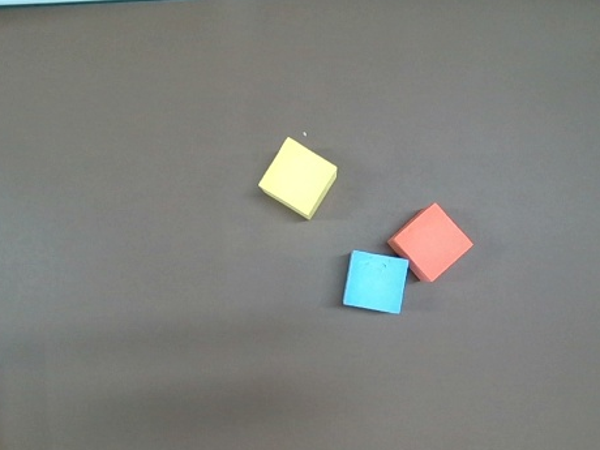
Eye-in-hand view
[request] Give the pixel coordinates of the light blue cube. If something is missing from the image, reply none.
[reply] (373, 282)
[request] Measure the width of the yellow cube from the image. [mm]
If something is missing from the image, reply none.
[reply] Roughly 66 mm.
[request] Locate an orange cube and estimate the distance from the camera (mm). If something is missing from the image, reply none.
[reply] (431, 241), 532 mm
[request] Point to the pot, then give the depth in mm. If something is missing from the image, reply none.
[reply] none
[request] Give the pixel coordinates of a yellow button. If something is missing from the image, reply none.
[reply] none
